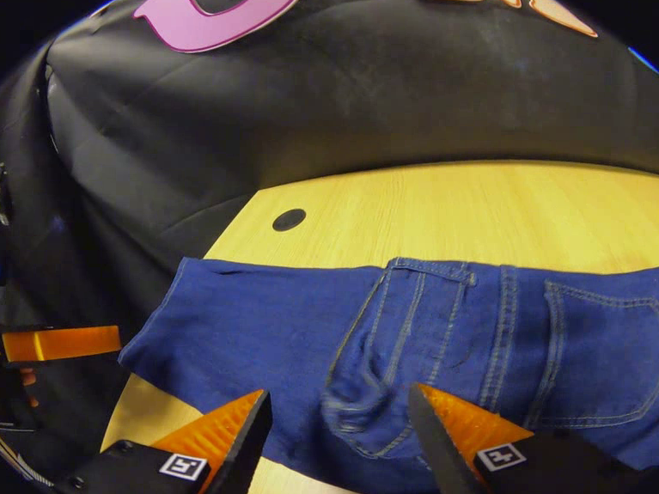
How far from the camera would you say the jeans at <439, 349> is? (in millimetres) 176 mm
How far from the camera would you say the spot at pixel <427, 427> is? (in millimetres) 98 mm
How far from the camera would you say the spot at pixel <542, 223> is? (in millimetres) 271 mm
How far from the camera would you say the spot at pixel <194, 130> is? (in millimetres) 458 mm
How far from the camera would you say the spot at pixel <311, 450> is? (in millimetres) 148 mm
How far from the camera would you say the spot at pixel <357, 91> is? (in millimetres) 370 mm
